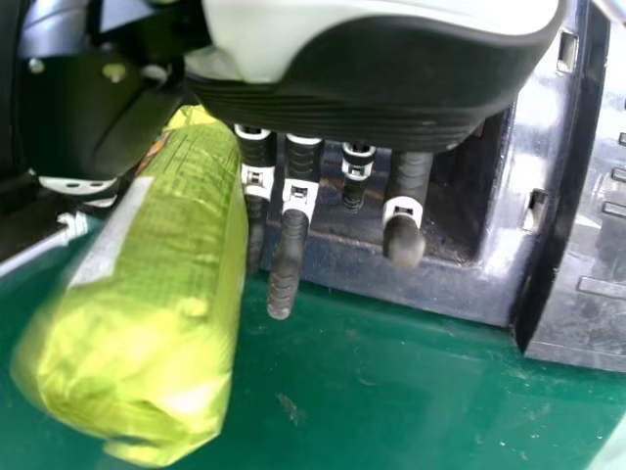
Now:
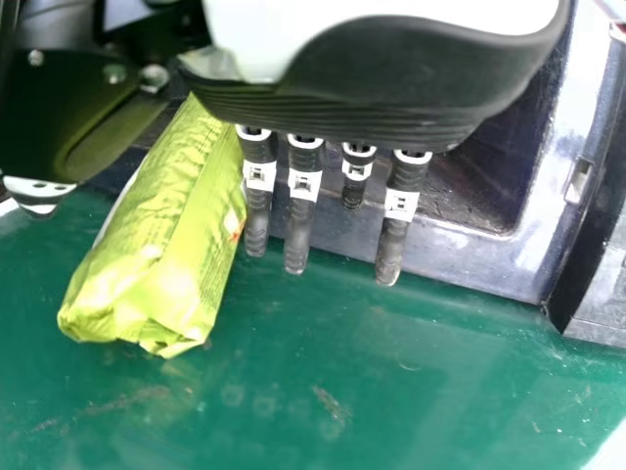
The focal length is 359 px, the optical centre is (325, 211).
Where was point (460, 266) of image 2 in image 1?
[427, 294]
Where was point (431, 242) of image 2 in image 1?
[400, 272]
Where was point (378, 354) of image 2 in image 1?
[340, 369]
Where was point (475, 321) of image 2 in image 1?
[439, 343]
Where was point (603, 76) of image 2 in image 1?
[553, 110]
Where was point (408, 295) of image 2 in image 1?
[379, 320]
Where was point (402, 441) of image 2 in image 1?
[346, 439]
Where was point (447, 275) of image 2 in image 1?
[417, 302]
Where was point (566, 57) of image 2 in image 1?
[515, 96]
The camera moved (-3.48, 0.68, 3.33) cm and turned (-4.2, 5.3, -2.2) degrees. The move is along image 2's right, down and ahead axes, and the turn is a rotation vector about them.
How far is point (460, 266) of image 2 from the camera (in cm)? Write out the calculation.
Match in image 1: (427, 294)
Lens distortion: too large to triangulate
Depth by eye ≈ 19.7 cm
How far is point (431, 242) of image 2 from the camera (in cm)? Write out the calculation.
Match in image 1: (400, 272)
Lens distortion: small
Without the rotation = (400, 272) rotated by (4.2, -5.3, 2.2) degrees = (364, 247)
Shift in x = 364 - 431 = -67 px
Pixels from centre = 364 - 325 = 39 px
Depth = (focal length · move right - pixels from centre · move ahead) / shift = (359 · (-3.48) - 39 · 3.33) / (-67) = (-1249.32 - 129.87) / (-67) = -1379.19 / (-67) = 20.6 cm
